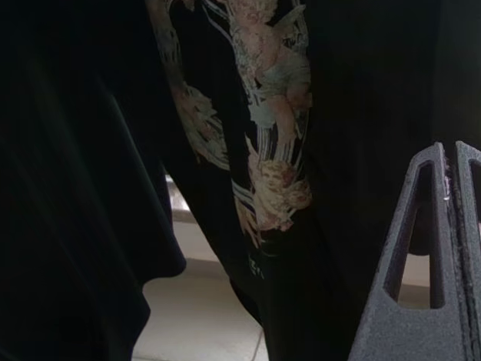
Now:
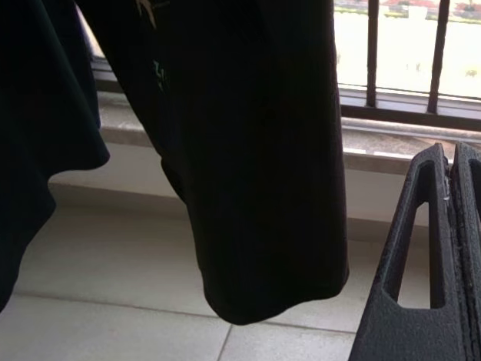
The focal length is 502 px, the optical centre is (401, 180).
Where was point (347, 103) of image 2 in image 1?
hidden
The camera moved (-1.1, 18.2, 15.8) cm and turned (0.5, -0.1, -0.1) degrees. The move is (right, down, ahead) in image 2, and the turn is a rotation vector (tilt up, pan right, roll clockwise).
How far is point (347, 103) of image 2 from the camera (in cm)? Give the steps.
Same point in image 1: hidden, so can't triangulate
Estimated depth ≈ 106.4 cm
